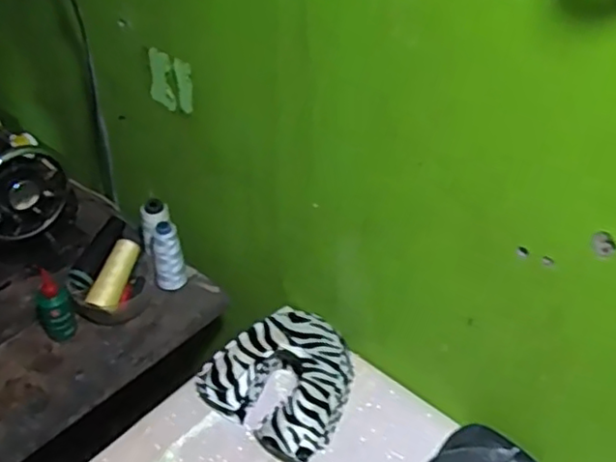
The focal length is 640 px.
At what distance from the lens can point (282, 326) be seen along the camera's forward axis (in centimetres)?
81.3

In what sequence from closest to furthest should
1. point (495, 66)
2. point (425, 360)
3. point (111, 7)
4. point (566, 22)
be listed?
point (566, 22) → point (495, 66) → point (425, 360) → point (111, 7)

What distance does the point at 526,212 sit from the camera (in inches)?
23.23

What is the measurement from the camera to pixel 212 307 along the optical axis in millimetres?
966

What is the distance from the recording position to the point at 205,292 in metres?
0.962

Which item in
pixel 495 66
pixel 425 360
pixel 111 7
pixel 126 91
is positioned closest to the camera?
pixel 495 66

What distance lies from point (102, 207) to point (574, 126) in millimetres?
845

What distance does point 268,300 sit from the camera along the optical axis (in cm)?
98.4

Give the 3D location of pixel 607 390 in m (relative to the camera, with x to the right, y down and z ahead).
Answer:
(0.300, 0.160, 0.656)

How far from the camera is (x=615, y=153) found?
51.3cm

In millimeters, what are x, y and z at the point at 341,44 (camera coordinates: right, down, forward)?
(34, -188, 647)

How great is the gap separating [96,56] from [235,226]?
1.098 feet

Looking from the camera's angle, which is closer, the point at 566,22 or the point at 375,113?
the point at 566,22

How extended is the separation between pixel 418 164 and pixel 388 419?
0.342 meters

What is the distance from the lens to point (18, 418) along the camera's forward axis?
2.593ft

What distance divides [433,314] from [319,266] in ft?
0.528

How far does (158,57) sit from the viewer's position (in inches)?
35.14

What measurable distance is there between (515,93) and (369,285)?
338 millimetres

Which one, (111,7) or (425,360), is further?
(111,7)

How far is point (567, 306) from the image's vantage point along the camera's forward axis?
60.2cm

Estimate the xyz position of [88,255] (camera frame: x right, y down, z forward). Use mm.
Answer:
(-329, 37, 939)

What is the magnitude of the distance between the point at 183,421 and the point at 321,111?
41.4cm

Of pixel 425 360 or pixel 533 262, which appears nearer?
pixel 533 262
